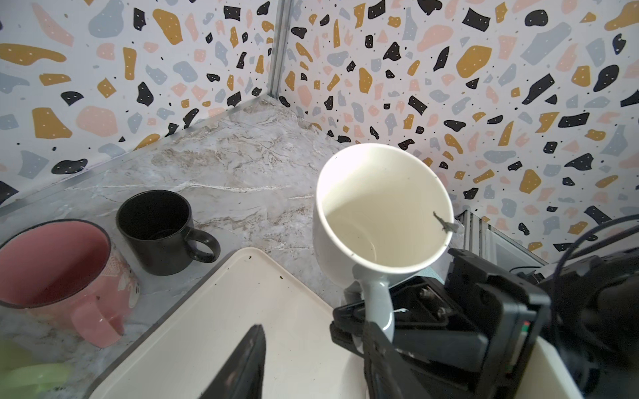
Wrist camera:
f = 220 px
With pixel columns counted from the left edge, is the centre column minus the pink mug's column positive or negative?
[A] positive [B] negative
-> A
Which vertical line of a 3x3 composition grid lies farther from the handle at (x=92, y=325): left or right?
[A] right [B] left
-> A
